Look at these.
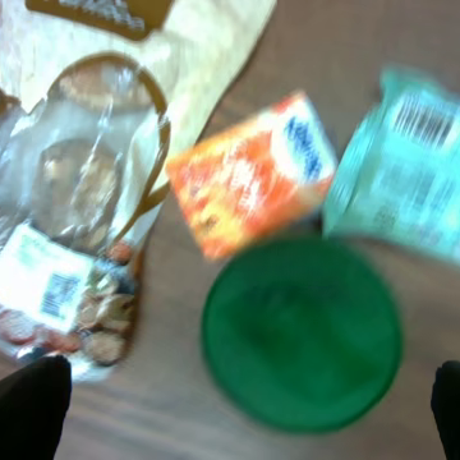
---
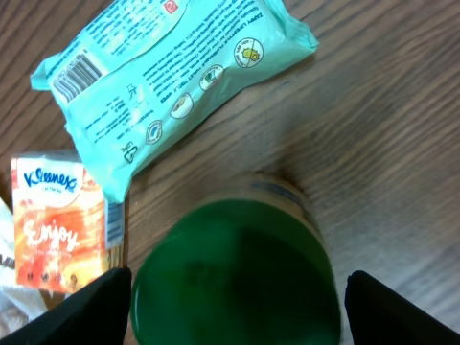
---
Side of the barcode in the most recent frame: left.
